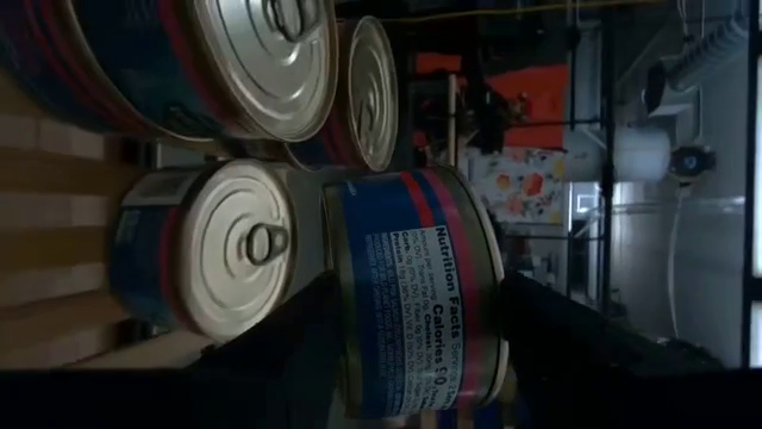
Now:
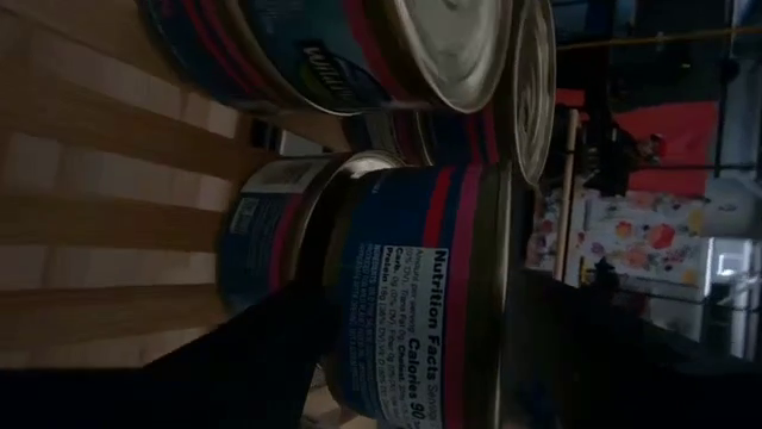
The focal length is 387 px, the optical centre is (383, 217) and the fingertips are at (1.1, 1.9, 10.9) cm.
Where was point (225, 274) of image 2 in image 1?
[117, 278]
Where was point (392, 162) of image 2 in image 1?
[260, 167]
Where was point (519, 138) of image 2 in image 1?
[365, 137]
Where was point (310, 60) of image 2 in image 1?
[175, 115]
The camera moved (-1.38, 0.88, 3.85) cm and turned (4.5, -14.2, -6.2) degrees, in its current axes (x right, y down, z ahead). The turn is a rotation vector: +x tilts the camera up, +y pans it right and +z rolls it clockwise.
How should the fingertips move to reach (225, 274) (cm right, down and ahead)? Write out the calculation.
In image 1: (117, 278)
Lens distortion: small
Corrected for the turn = (117, 278) rotated by (-4.5, 14.2, 6.2) degrees = (232, 279)
Shift in x = 232 - 225 = 7 px, too small to triangulate
Depth by eye ≈ 13.6 cm
Right of the camera = (x - centre x) × depth / focal length = (225 - 383) × 13.6 / 387 = -5.6 cm
Down from the camera = (y - centre y) × depth / focal length = (274 - 217) × 13.6 / 387 = 2.0 cm
From the fingertips = (right, down, depth) - fingertips = (-5.6, 2.0, 13.6) - (1.1, 1.9, 10.9) = (-6.7, 0.1, 2.7) cm
Between the fingers? no
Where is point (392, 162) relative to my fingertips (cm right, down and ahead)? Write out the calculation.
In image 1: (260, 167)
Lens distortion: small
Corrected for the turn = (260, 167) rotated by (-4.5, 14.2, 6.2) degrees = (364, 192)
Shift in y = 192 - 162 = 30 px
Pixels from centre = 192 - 217 = -25 px
Depth = (focal length × move down - pixels from centre × move ahead) / shift = (387 × 0.88 - (-25) × 3.85) / 30 = (340.56 - (-96.25)) / 30 = 436.81 / 30 = 14.6 cm
Right of the camera = (x - centre x) × depth / focal length = (392 - 383) × 14.6 / 387 = 0.3 cm
Down from the camera = (y - centre y) × depth / focal length = (162 - 217) × 14.6 / 387 = -2.1 cm
From the fingertips = (right, down, depth) - fingertips = (0.3, -2.1, 14.6) - (1.1, 1.9, 10.9) = (-0.8, -4.0, 3.7) cm
Between the fingers? no
